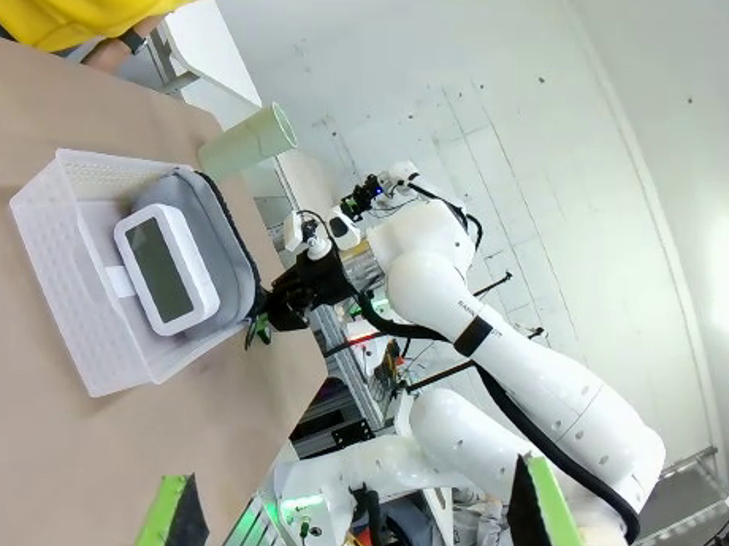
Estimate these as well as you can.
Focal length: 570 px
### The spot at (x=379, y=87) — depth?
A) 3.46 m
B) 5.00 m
A

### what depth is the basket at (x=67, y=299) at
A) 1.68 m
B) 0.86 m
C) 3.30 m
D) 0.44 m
D

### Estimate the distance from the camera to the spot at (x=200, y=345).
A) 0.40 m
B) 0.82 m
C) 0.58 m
C

